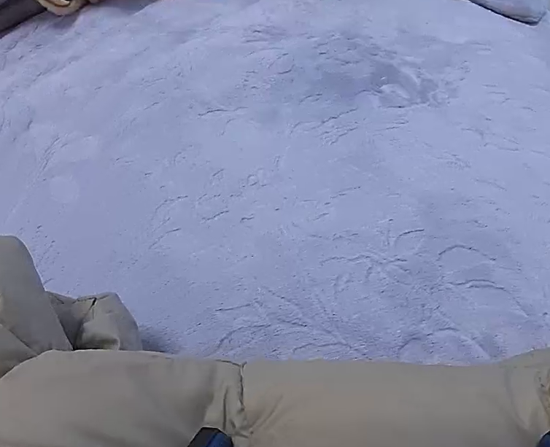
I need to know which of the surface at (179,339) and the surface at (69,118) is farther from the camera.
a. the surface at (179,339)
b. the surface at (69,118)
b
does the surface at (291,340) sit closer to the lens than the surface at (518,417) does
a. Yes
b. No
b
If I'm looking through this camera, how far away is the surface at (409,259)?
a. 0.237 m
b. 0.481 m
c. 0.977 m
a
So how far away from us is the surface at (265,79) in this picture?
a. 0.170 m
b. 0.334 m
b
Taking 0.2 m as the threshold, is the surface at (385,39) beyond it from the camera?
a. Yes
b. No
a
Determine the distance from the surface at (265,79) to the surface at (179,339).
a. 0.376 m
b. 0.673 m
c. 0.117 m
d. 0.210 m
d
